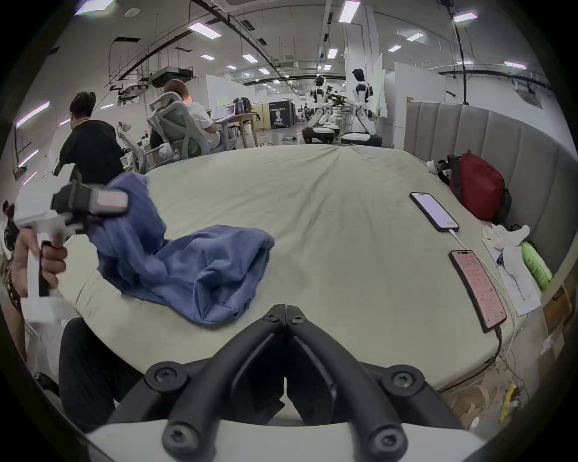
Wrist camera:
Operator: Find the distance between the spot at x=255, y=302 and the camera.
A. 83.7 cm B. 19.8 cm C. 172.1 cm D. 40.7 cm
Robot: B
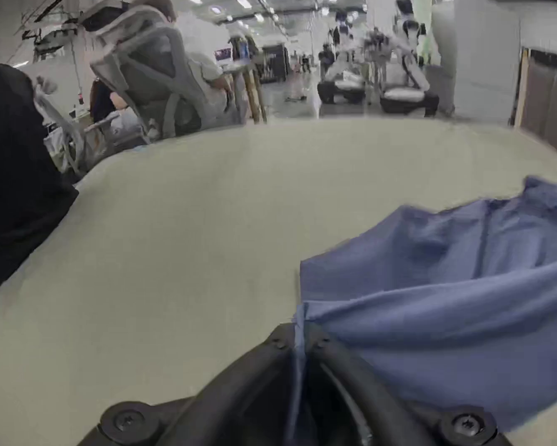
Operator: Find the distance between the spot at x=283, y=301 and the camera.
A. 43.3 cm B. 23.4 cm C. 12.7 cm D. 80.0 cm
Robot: B
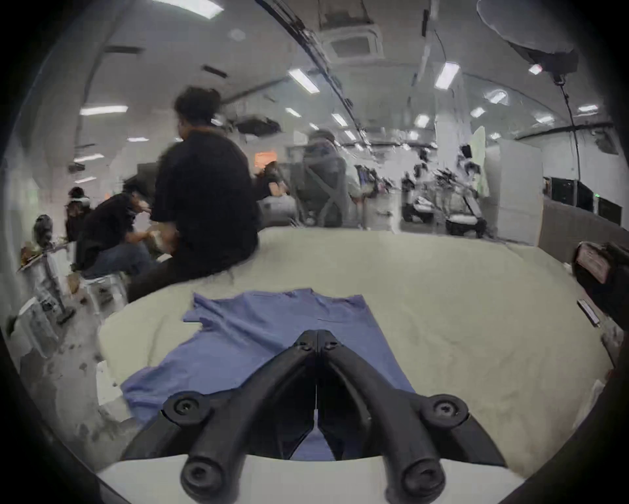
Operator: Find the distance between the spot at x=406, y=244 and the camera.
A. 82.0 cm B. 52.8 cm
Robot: A
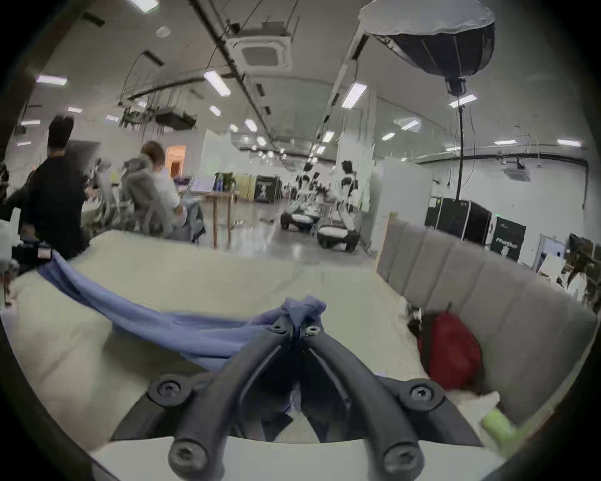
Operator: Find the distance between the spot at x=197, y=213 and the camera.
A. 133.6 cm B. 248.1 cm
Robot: A
